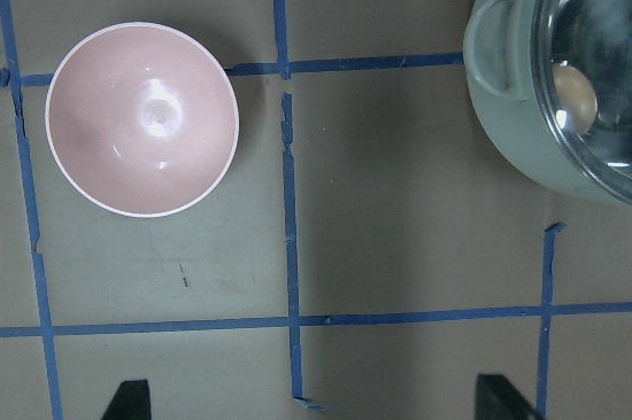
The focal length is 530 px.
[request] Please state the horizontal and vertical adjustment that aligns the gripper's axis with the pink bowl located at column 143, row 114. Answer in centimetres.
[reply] 12.2 left, 10.1 up
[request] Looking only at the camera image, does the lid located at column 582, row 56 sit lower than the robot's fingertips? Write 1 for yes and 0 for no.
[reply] 0
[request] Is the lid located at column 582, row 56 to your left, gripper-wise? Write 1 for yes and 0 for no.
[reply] 0
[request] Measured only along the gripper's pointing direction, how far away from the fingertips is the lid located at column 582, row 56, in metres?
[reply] 0.270
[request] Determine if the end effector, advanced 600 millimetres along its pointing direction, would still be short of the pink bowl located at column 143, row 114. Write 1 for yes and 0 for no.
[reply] 0
